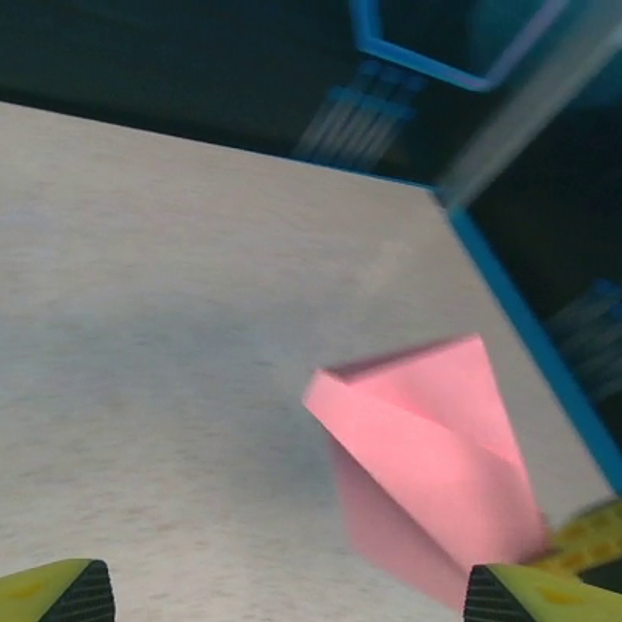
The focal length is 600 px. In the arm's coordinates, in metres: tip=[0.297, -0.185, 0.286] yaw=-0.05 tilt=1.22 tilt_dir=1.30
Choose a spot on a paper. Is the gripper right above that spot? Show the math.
Paper: pixel (428, 465)
Spot straight below the gripper: below the image
Offset right in the image ≈ 0.114 m
Offset up in the image ≈ 0.097 m
Image right, in the arm's axes = (cos(yaw), sin(yaw)) = (cos(-0.05), sin(-0.05)) = (0.999, -0.050)
Image up, in the arm's axes = (-sin(yaw), cos(yaw)) = (0.050, 0.999)
Move = offset right × image right + offset up × image up = 0.114 × (0.999, -0.050) + 0.097 × (0.050, 0.999) = (0.119, 0.091) m
Goal = tip + move = (0.297, -0.185) + (0.119, 0.091) = (0.416, -0.094) m
Distance to move = √(0.119² + 0.091²) = 0.150 m
Lined up (within 0.02 m)? 0.150 ≥ 0.02, so no
